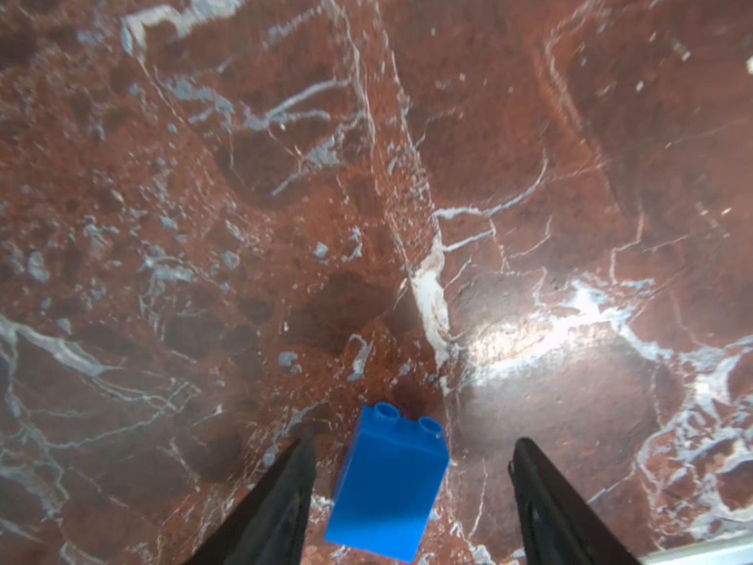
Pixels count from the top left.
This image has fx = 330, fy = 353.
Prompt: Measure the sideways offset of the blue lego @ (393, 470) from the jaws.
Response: left 0.006 m

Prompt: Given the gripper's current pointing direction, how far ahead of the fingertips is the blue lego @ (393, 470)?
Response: around 0.008 m

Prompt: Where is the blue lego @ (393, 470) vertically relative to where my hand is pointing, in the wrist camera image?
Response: down 0.016 m

